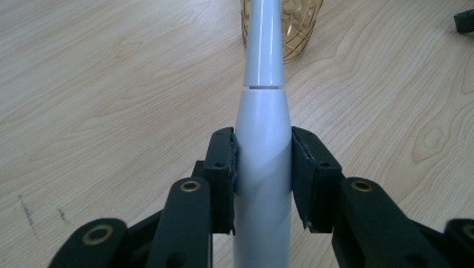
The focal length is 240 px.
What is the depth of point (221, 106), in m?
0.232
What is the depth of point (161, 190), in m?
0.197
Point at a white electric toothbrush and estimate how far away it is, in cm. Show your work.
Location: (264, 126)
Opposite edges: (236, 133), (291, 134)
Apparent size = sqrt((291 - 236)^2 + (134 - 133)^2) = 55 px
True size ≈ 2.1 cm
Distance from the camera = focal length * true size / apparent size = 240 * 2.1 / 55 = 9.2 cm
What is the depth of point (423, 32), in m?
0.271
